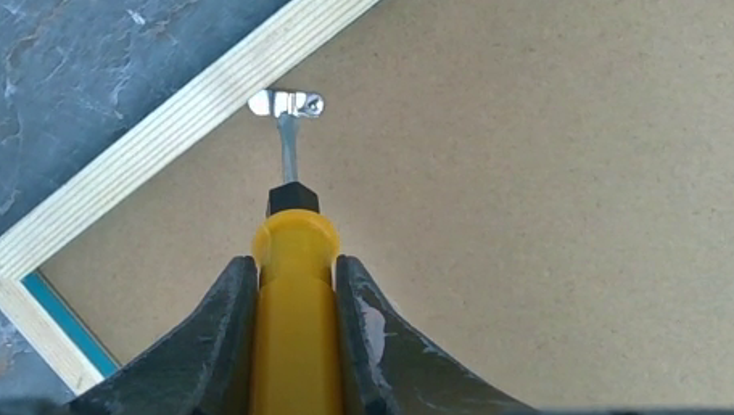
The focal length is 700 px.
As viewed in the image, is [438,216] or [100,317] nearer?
[438,216]

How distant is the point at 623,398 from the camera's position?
23.6 cm

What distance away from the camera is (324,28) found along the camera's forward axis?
0.639 feet

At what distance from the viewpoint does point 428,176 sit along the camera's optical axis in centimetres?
21.6

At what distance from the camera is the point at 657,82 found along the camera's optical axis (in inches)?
7.98

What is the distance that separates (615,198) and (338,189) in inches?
3.26

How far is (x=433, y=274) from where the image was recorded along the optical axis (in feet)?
0.74

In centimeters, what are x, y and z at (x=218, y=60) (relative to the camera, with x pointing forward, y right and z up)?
(21.7, -4.8, 4.7)

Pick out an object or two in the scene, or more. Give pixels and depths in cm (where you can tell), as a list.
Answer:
- yellow-handled screwdriver (295,394)
- wood edging (258,65): 20.0 cm

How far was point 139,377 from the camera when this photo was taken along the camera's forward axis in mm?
82

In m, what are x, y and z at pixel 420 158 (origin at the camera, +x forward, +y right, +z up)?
(0.214, 0.016, 0.015)

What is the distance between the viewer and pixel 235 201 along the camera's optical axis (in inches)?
8.76

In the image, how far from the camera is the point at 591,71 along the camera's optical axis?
0.666ft

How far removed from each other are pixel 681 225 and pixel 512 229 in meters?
0.05

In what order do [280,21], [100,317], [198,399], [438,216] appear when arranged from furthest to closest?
[100,317], [438,216], [280,21], [198,399]

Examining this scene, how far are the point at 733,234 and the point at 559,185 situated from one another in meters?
0.05

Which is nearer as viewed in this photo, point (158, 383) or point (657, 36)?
point (158, 383)

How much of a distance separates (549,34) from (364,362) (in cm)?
14.0
